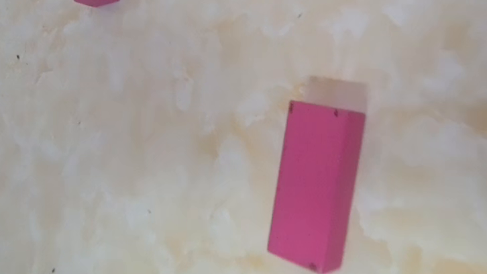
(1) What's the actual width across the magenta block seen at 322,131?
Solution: 3.1 cm
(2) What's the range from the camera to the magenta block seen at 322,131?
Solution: 17.7 cm
